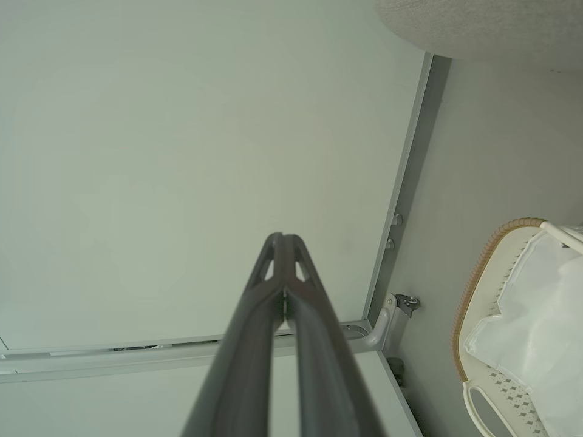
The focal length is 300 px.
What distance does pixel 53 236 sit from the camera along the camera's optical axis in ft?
2.299

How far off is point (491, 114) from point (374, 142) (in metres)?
0.243

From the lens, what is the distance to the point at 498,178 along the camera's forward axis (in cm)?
61.1

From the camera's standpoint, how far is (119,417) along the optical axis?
712mm

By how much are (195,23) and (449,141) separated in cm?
61.7

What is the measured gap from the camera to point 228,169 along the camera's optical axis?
0.735 metres

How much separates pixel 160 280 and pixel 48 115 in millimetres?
476

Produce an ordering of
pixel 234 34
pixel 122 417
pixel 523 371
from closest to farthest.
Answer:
pixel 523 371, pixel 234 34, pixel 122 417

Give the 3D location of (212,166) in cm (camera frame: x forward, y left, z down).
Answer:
(72.1, 19.0, -12.6)

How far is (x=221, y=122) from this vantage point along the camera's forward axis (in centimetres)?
68.2

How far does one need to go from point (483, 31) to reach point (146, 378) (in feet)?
3.347

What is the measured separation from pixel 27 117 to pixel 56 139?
63mm

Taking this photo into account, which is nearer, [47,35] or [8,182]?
[47,35]

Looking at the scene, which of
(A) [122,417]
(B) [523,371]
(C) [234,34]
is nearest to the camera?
(B) [523,371]

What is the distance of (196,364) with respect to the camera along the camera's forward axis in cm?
87.8

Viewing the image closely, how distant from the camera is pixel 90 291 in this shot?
79.8cm

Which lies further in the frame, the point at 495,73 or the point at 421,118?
the point at 421,118

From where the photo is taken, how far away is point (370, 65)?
0.679 m

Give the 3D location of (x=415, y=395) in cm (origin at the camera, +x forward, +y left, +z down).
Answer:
(90.4, -38.8, 55.0)

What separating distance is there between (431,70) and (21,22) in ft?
2.754

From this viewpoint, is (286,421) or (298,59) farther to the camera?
(286,421)

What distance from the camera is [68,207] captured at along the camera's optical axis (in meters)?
0.676

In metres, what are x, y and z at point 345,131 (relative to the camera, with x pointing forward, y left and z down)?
(0.743, -0.128, -0.210)
